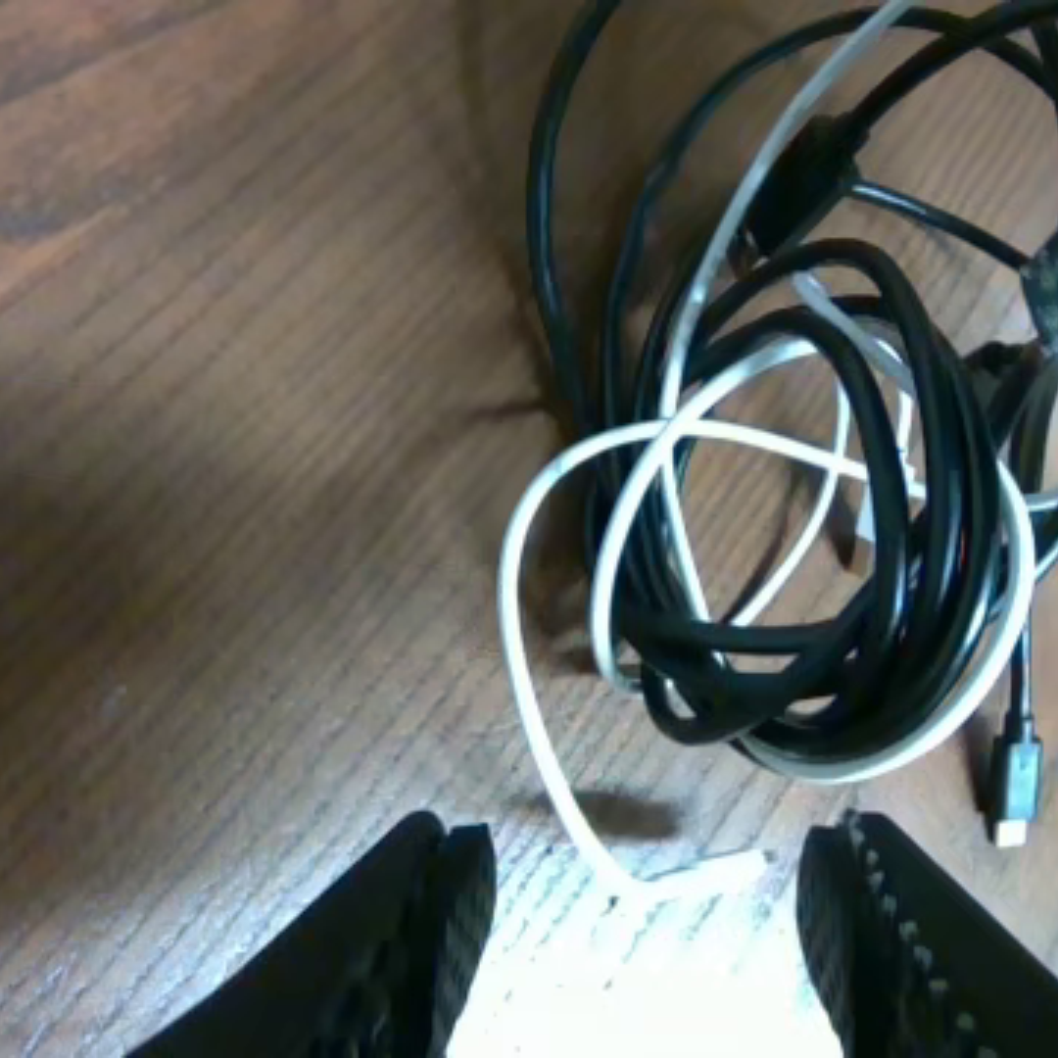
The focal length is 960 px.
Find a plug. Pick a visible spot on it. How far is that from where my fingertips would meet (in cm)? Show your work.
Where the fingertips would meet: at (641, 867), depth ~ 9.5 cm
Plug: at (1018, 747), depth ~ 23.0 cm
Ahead = object depth - fingertip depth = 23.0 - 9.5 = 13.5 cm
Right of the fingertips ~ 9.0 cm
Down from the fingertips ~ 1.9 cm
Straight-line distance = sqrt(ahead**2 + right**2 + down**2) = sqrt(13.5**2 + 9.0**2 + 1.9**2) = 16.3 cm
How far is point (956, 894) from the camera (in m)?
0.075
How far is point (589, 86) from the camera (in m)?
0.209
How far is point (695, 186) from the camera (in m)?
0.220
